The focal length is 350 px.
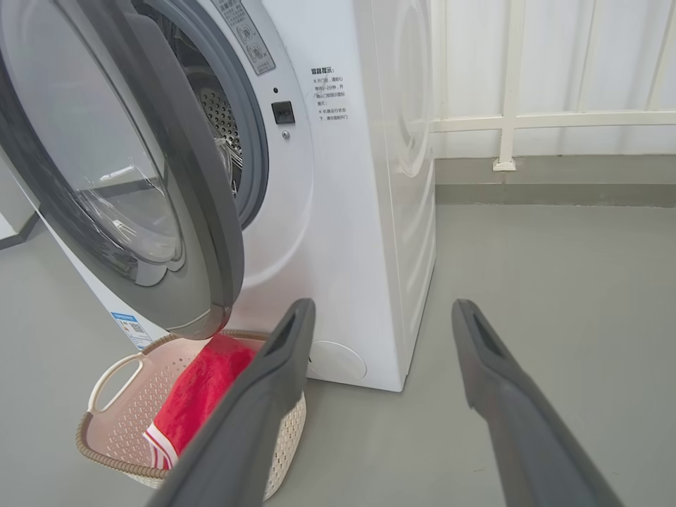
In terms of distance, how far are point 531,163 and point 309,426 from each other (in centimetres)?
100.3

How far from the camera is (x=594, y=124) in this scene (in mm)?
888

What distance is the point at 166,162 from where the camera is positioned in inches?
9.30

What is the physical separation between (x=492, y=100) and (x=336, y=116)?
0.838 metres

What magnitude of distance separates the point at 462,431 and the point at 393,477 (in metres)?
0.116

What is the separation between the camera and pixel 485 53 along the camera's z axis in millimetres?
894

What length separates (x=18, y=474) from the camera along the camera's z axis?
22.47 inches

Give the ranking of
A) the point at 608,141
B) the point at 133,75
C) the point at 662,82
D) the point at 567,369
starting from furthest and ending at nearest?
the point at 608,141
the point at 662,82
the point at 567,369
the point at 133,75

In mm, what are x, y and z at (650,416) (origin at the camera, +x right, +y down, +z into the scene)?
(432, 227, 425)

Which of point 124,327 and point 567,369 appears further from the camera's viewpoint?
point 124,327

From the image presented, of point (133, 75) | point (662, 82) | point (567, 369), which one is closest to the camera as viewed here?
point (133, 75)

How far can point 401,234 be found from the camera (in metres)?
0.447

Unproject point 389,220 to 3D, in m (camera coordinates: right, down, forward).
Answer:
(0.060, -0.038, 0.393)

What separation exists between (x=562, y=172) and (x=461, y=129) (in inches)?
12.97

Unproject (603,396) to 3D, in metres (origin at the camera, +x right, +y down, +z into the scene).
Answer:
(0.391, 0.211, 0.465)

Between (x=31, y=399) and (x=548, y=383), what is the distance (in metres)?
0.958

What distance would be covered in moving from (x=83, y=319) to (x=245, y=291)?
0.659m

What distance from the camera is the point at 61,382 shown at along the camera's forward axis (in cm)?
73.9

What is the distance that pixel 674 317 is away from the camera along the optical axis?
0.546 meters

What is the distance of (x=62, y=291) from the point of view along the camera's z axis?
105.9 cm

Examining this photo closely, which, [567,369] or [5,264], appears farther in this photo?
[5,264]

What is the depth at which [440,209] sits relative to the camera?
105.8 cm

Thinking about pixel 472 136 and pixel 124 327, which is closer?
pixel 124 327
